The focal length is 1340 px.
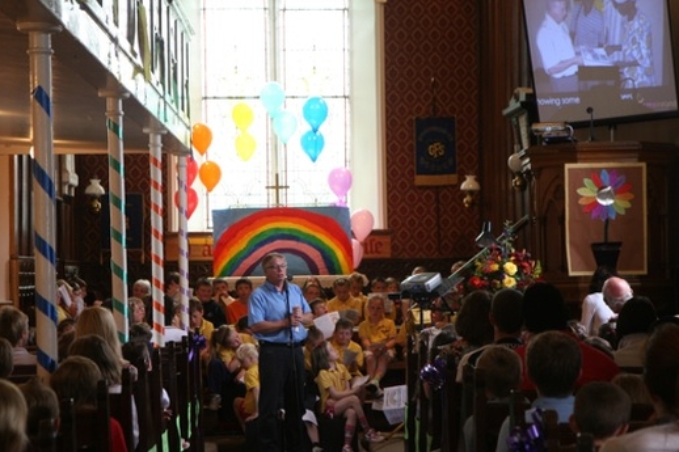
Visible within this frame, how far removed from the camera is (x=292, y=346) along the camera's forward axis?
10.1 metres

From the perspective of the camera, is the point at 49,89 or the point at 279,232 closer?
the point at 49,89

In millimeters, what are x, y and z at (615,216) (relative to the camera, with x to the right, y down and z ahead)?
(2832, -94, 13778)

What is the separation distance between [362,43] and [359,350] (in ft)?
33.9

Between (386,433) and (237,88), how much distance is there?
34.8ft

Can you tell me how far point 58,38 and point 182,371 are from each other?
2.38 metres

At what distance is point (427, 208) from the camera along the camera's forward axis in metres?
20.8

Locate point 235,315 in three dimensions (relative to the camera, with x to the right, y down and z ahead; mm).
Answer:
(-1148, 982, 14707)

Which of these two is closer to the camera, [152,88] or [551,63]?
[152,88]

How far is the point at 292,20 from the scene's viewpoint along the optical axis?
21.5 metres

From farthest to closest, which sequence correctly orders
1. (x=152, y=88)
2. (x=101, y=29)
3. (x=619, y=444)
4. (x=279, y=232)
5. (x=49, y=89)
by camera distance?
(x=279, y=232)
(x=152, y=88)
(x=101, y=29)
(x=49, y=89)
(x=619, y=444)

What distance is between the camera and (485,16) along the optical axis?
67.4ft

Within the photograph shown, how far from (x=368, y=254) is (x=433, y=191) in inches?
55.8

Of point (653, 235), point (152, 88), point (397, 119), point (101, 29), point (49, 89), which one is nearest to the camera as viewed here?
point (49, 89)

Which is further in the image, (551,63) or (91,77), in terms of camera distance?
(551,63)

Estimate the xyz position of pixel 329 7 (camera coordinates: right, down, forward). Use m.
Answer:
(-0.16, -3.51, 21.54)

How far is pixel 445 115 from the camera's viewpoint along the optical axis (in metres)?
20.9

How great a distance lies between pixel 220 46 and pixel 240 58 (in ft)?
1.20

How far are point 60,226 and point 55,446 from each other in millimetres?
15225

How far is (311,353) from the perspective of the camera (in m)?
11.4

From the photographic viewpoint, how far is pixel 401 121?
824 inches

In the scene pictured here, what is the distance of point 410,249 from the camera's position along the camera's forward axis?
68.2ft

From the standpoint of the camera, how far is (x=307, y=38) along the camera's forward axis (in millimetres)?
21528
